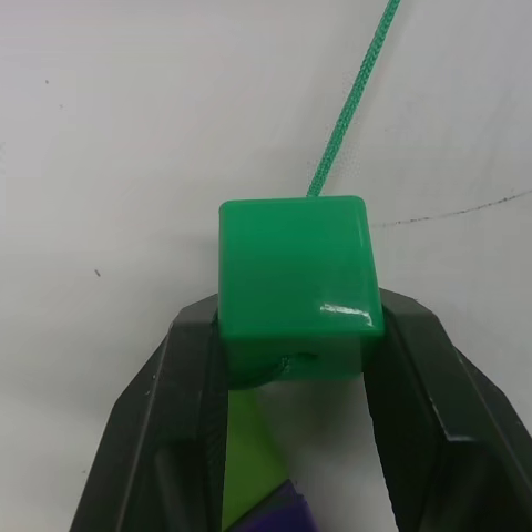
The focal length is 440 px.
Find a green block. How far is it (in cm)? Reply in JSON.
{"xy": [299, 290], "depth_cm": 7.7}
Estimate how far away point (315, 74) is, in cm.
12.2
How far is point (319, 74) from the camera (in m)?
0.122
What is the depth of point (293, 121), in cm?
12.1
